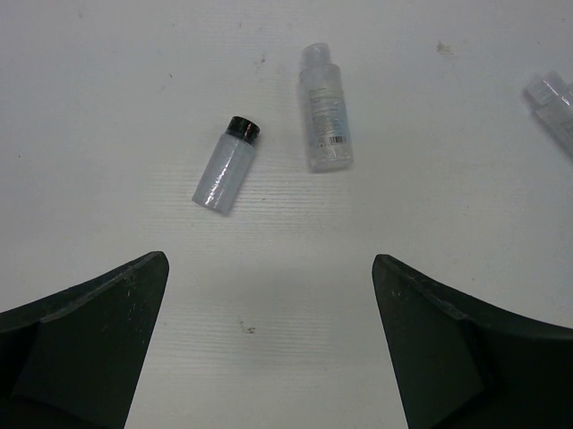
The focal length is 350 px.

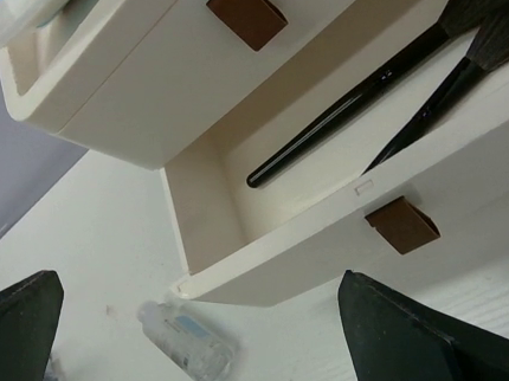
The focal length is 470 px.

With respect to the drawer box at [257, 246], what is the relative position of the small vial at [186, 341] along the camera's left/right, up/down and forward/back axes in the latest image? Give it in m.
0.041 left, 0.098 down and 0.177 forward
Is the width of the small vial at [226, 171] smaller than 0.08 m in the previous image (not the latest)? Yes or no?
Yes
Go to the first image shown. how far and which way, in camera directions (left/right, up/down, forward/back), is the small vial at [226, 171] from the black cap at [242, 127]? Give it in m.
0.014 left, 0.042 down and 0.004 back
